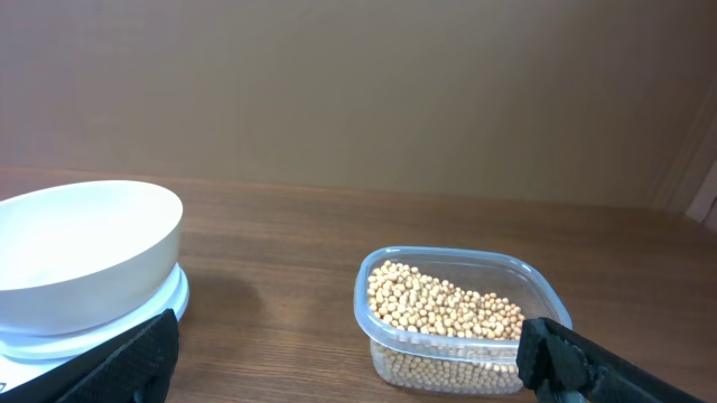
the white scale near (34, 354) offset above or below gripper aim (wrist camera): down: 14 centimetres
the white scale offset from gripper (L/R): left: 23 centimetres
required lateral move for the white bowl near (91, 231): left
gripper advance to level with the white bowl near (91, 231): 24 centimetres
